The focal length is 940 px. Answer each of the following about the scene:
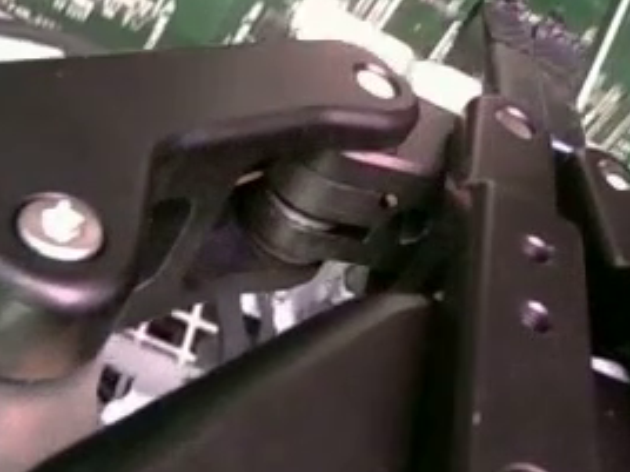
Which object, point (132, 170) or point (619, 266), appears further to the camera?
point (619, 266)

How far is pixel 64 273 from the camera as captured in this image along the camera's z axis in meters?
0.071

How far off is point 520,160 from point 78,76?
52 millimetres

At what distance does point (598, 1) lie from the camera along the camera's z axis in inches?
8.30

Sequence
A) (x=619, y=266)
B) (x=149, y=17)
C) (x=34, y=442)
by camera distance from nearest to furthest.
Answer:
(x=34, y=442) → (x=619, y=266) → (x=149, y=17)

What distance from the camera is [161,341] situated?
7.96 inches

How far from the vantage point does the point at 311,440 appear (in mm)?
71

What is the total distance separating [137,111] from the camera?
0.294ft

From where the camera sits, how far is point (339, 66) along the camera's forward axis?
4.39 inches

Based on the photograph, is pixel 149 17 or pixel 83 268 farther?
pixel 149 17

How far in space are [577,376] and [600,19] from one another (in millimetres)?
157

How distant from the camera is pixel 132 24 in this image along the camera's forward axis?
22.9 centimetres

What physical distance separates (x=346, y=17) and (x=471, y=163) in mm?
124

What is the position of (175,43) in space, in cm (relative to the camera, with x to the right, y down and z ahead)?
(-3.4, -4.8, 23.2)

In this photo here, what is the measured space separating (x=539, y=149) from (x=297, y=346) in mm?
52

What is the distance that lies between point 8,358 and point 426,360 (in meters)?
0.033

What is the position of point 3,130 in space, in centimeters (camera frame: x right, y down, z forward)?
(-2.5, -0.9, 8.0)

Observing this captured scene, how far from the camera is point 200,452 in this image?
6.6 centimetres

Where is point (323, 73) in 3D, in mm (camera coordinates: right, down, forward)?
(1, -19, 109)

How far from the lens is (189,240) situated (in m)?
0.104

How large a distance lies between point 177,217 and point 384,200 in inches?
1.01

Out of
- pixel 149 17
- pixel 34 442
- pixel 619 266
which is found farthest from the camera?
pixel 149 17

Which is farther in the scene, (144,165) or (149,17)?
(149,17)
